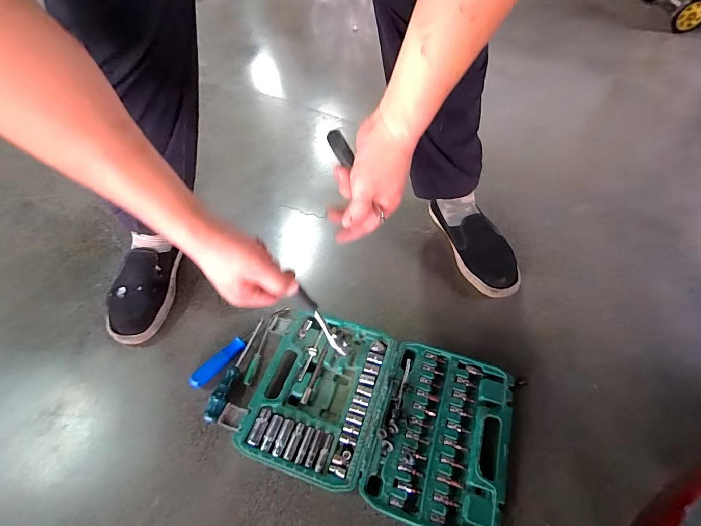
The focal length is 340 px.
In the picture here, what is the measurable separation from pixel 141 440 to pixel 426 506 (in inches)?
17.44

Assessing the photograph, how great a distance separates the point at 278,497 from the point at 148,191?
0.441 metres

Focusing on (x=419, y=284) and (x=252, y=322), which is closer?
(x=252, y=322)

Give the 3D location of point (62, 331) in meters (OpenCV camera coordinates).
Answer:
(-0.538, 0.130, 0.655)

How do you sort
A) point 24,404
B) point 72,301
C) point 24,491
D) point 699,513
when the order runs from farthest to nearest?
1. point 72,301
2. point 24,404
3. point 24,491
4. point 699,513

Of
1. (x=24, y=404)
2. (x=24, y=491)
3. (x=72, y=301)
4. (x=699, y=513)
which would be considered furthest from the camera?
(x=72, y=301)

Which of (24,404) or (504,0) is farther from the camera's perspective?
(24,404)

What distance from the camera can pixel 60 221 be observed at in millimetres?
821

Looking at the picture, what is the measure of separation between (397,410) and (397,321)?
0.590ft

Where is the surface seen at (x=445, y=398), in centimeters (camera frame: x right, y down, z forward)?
(15.3, 21.8, 53.6)

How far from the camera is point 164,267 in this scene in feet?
2.189

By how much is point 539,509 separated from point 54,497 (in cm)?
70.3

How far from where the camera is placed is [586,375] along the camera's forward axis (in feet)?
1.904

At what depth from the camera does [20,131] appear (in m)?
0.279

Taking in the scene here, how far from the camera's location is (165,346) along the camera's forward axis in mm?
626

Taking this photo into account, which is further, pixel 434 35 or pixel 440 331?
pixel 440 331

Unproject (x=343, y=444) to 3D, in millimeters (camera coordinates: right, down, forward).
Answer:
(-9, 269, 495)

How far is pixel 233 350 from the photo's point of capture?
0.602 meters

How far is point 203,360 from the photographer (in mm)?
603

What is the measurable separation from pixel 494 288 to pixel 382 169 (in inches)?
15.34

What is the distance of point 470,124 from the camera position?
61.5 cm

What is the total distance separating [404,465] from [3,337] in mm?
748

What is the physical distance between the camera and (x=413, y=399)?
527 mm
